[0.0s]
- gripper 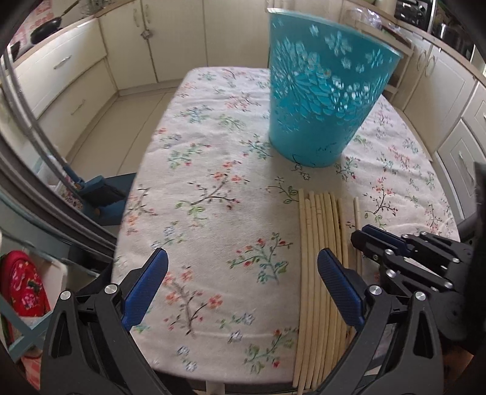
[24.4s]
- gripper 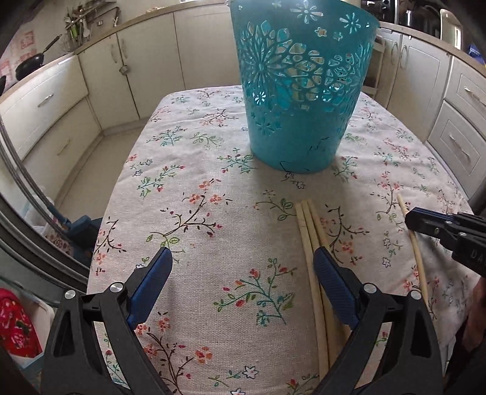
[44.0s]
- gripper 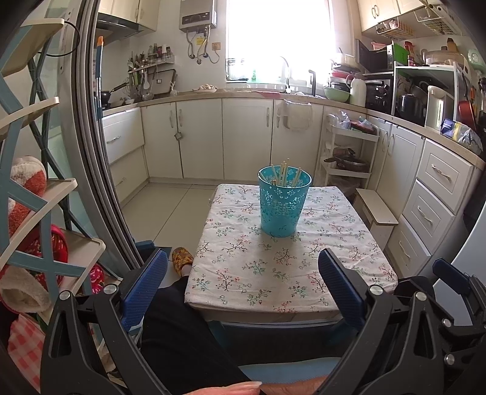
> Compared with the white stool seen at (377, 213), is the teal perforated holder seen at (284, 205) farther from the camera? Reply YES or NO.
NO
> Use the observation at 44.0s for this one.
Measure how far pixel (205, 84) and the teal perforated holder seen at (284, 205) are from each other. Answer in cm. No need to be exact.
143
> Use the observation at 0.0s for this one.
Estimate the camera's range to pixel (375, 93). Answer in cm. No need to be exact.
11
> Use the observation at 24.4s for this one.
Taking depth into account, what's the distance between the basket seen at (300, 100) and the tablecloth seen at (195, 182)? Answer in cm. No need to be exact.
12
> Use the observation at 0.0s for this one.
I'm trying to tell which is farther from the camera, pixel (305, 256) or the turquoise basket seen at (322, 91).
pixel (305, 256)
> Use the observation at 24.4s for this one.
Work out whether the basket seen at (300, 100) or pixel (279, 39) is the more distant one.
basket seen at (300, 100)
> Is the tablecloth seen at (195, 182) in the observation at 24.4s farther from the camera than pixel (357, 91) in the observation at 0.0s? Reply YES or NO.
YES
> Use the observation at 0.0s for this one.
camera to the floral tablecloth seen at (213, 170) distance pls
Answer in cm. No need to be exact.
20
